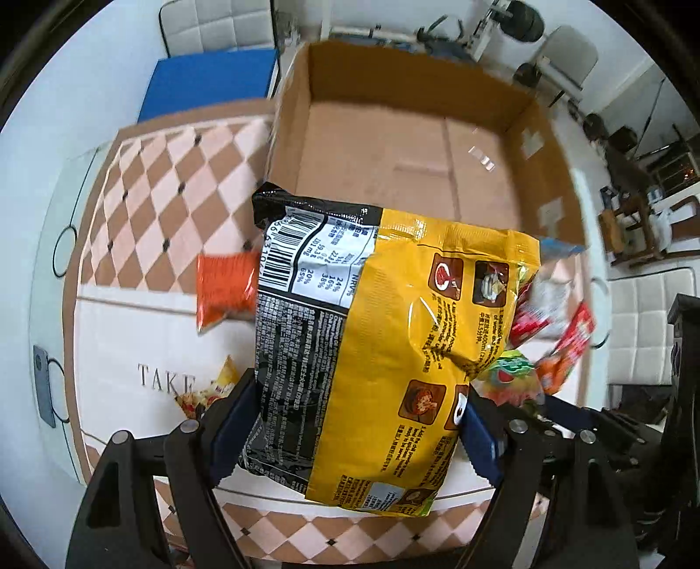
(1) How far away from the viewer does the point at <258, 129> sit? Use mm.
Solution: About 303 mm
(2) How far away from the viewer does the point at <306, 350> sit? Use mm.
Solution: About 89 mm
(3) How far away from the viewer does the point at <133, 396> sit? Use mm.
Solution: About 241 mm
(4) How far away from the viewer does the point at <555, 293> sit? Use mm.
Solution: About 287 mm
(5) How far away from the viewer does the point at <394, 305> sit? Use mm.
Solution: About 81 mm
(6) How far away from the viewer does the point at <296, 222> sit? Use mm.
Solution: About 94 mm
